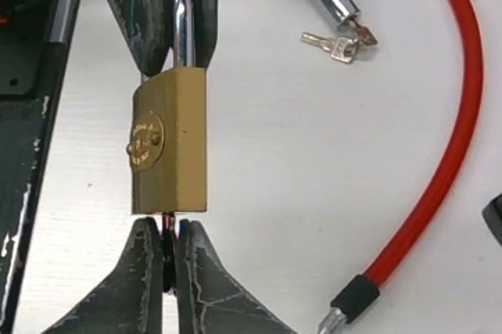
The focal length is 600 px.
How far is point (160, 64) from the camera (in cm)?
14.2
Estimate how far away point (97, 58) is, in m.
0.45
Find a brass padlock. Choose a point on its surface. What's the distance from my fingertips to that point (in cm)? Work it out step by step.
Where the fingertips would meet: pixel (173, 231), depth ≈ 15.0 cm
Brass padlock: pixel (167, 139), depth ≈ 12.9 cm
Ahead = object depth − fingertip depth = 12.9 − 15.0 = -2.1 cm
Right of the fingertips ≈ -0.1 cm
Down from the fingertips ≈ -2.2 cm
Straight-line distance = √(ahead² + right² + down²) = √((-2.1)² + (-0.1)² + (-2.2)²) = 3.0 cm
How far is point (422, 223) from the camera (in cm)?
36.3
